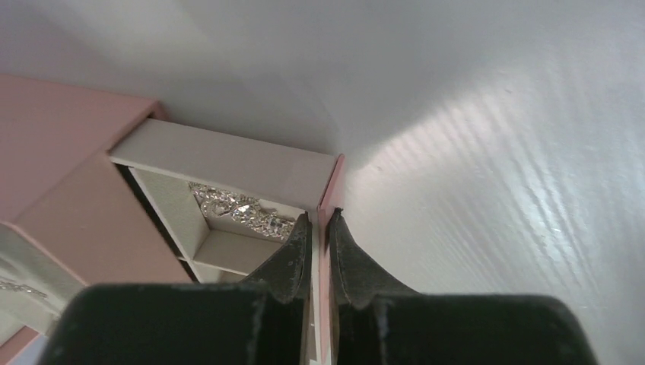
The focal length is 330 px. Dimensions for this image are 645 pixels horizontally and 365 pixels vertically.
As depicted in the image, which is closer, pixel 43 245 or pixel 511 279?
pixel 43 245

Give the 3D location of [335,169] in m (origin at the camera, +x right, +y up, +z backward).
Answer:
(0.004, 0.005, -0.134)

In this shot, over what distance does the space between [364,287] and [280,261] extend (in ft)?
0.090

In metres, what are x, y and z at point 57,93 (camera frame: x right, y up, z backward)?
(-0.132, 0.044, -0.160)

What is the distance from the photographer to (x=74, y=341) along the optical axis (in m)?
0.030

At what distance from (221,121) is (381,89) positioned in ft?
0.258

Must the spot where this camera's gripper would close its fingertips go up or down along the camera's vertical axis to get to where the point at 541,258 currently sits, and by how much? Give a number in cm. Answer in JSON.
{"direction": "down", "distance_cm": 2.0}

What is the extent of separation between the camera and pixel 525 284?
6.92 inches

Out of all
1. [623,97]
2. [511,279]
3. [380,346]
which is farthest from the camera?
[511,279]

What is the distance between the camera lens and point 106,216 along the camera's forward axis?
0.139 meters

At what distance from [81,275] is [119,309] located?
0.436 ft

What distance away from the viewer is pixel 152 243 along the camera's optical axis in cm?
17.0

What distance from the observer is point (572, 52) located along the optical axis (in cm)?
9.4

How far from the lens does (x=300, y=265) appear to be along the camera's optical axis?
0.087 m

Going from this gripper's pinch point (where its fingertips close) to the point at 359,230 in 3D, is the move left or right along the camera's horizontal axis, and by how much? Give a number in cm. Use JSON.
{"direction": "right", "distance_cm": 2.1}

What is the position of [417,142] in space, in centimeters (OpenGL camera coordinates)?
(3.7, 1.6, -13.2)

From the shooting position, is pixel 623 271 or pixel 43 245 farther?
pixel 623 271

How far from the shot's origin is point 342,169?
14.3 cm

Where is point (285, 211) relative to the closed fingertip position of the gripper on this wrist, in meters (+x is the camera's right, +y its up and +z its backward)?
(-0.019, 0.002, -0.020)

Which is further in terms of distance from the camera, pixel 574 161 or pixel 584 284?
pixel 584 284

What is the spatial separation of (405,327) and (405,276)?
0.613 feet

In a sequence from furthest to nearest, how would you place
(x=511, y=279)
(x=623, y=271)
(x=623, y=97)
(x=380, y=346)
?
(x=511, y=279)
(x=623, y=271)
(x=623, y=97)
(x=380, y=346)

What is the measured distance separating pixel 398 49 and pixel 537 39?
0.040 meters

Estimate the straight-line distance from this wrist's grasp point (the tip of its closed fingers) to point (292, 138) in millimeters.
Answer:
40

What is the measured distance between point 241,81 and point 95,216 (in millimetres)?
82

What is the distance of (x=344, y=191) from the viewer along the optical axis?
0.543 feet

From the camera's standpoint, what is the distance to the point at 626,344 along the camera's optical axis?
0.187m
